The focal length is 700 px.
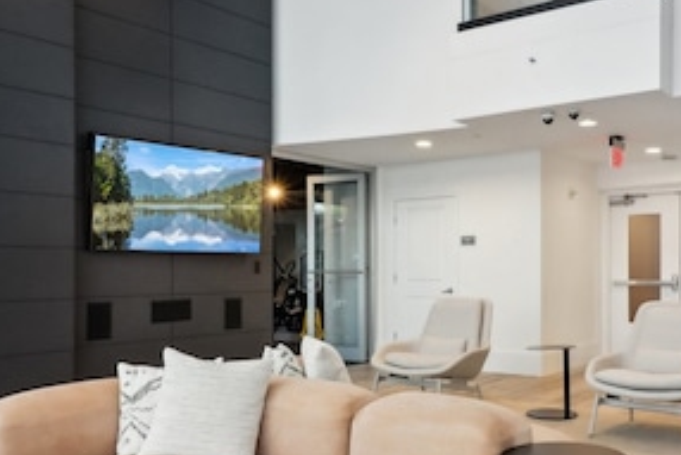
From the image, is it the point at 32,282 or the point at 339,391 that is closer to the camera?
the point at 339,391

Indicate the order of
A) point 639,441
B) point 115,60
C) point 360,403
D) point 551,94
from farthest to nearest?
1. point 115,60
2. point 551,94
3. point 639,441
4. point 360,403

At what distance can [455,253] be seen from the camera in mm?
7977

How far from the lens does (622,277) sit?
786 centimetres

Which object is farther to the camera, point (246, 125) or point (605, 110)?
point (246, 125)

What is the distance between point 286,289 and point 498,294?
522 centimetres

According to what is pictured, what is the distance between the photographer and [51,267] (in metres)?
5.65

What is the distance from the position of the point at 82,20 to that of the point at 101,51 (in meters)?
0.26

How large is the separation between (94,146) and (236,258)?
1.70 m

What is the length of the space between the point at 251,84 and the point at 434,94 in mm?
1988

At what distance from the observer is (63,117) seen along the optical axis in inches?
228

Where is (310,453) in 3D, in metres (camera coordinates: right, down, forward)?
(-0.10, 0.87, 2.66)

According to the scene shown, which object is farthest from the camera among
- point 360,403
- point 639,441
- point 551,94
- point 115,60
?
point 115,60

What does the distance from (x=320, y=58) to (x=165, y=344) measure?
3129 mm

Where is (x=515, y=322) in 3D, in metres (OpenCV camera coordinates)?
(1.91, 1.03, 7.36)

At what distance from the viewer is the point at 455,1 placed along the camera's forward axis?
635 centimetres

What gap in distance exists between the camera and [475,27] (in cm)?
601

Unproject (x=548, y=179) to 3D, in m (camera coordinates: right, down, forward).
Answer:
(2.27, -0.51, 7.43)

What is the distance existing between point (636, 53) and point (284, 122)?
3.69 metres

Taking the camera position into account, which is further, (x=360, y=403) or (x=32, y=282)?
(x=32, y=282)

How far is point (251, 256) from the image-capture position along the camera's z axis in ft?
23.7

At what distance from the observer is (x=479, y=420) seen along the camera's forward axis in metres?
2.25

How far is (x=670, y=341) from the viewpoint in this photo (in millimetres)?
4725
